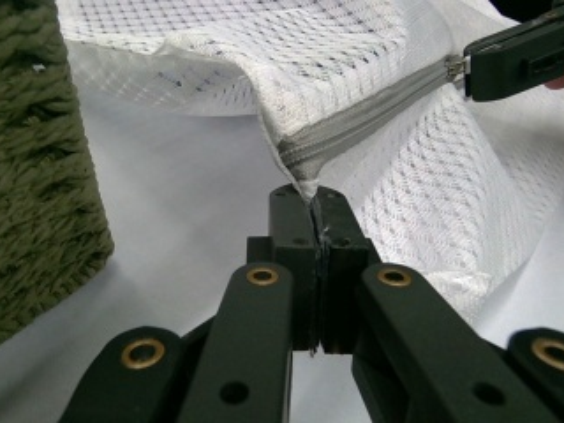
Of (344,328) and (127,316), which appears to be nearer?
(344,328)

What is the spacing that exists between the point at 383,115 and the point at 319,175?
0.050 m

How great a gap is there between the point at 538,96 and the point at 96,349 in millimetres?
343

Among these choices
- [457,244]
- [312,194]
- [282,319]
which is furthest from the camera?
[457,244]

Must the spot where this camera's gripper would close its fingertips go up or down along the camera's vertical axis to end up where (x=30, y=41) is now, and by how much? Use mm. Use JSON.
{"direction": "up", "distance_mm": 34}

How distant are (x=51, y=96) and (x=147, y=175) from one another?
88 millimetres

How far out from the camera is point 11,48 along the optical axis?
68 millimetres

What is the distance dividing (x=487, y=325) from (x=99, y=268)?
152 millimetres

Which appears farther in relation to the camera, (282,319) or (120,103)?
(120,103)

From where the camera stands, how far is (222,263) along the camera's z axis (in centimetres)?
14.8

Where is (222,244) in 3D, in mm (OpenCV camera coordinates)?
(-24, 13, 154)

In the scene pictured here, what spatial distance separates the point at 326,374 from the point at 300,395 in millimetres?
12

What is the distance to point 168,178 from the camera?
168mm

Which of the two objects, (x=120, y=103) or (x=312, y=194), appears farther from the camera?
(x=120, y=103)

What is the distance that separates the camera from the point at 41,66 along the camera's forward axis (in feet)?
0.243

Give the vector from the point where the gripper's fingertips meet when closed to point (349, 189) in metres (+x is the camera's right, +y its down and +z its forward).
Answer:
(0.021, -0.010, 0.036)

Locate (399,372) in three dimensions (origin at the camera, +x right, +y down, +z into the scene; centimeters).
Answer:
(1.8, 2.5, 5.9)

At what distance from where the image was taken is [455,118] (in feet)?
0.587

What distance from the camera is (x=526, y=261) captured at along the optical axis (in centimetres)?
18.9

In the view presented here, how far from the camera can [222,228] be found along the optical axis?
0.158m

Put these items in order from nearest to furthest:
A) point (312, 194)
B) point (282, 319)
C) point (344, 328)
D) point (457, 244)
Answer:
point (282, 319) → point (344, 328) → point (312, 194) → point (457, 244)

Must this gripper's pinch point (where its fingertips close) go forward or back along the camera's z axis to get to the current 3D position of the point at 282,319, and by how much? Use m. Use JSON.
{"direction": "back", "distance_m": 0.049}

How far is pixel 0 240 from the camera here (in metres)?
0.091

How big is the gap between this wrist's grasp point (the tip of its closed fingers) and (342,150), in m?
0.039

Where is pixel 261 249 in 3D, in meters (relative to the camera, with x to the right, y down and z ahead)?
(-0.005, 0.009, 0.092)

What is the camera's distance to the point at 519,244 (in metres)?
0.190

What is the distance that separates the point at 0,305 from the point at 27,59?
71 mm
